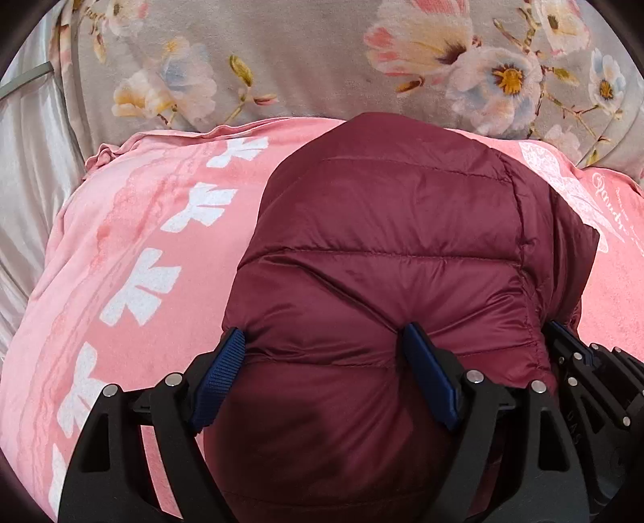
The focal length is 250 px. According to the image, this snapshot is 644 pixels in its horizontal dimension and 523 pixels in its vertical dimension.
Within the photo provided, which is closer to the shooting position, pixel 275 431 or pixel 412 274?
pixel 275 431

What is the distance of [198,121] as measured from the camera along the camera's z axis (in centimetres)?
40.4

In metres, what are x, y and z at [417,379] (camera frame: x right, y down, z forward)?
(0.039, 0.049, 0.088)

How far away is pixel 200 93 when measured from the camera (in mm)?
350

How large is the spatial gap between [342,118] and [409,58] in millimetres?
171

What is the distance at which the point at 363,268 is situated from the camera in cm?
11.0

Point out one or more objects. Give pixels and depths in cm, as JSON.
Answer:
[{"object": "pink blanket", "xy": [153, 225], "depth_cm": 29.2}, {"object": "maroon quilted puffer jacket", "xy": [382, 258], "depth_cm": 11.1}, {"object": "grey floral cover", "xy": [322, 56], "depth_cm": 29.2}]

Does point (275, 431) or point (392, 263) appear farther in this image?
point (392, 263)

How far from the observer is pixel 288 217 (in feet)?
0.401

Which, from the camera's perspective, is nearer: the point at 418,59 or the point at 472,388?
the point at 472,388

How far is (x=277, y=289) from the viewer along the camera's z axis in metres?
0.110

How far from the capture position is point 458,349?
0.333 ft

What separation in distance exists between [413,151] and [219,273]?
196 mm

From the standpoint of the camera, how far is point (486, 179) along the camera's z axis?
119 mm

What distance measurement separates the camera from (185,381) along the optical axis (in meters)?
0.067

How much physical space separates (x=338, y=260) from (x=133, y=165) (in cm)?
45.1

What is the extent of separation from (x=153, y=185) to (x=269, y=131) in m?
0.223

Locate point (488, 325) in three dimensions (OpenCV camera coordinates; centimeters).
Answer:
(8.5, 3.3, 10.2)
